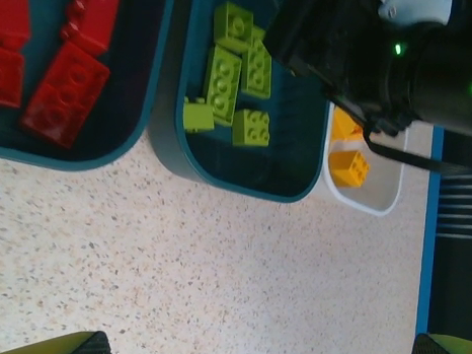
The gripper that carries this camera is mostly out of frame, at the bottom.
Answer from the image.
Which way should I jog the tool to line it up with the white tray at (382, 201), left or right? Right
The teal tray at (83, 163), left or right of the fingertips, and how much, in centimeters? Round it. 10 centimeters left
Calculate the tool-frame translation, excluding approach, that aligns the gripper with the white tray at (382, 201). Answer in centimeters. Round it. 15 centimeters right, then 14 centimeters down
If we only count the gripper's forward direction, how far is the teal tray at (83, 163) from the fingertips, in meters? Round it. About 0.14 meters
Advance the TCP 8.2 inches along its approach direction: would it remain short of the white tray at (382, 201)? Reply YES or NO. YES
